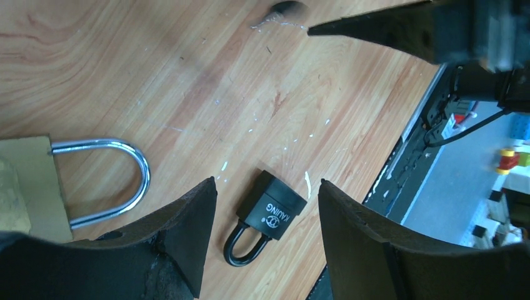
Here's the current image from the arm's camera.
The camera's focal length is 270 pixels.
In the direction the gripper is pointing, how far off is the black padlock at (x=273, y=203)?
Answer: 1.4 in
